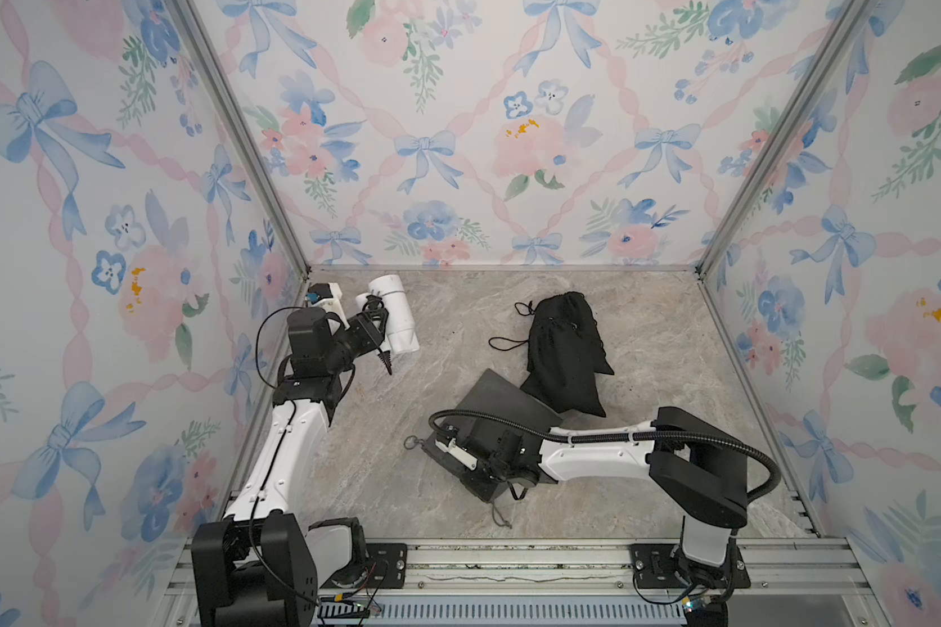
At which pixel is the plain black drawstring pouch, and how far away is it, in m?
(577, 313), 1.026 m
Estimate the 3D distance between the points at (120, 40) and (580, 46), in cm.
77.2
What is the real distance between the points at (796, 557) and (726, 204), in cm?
107.0
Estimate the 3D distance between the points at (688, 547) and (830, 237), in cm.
65.4
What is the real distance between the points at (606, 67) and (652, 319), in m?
0.61
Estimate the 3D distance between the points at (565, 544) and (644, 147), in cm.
87.3
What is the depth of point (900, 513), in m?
0.68
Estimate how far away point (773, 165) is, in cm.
96.8
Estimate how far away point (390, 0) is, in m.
0.76
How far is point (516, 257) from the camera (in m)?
1.24
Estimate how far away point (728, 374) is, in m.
1.01
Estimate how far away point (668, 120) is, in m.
0.93
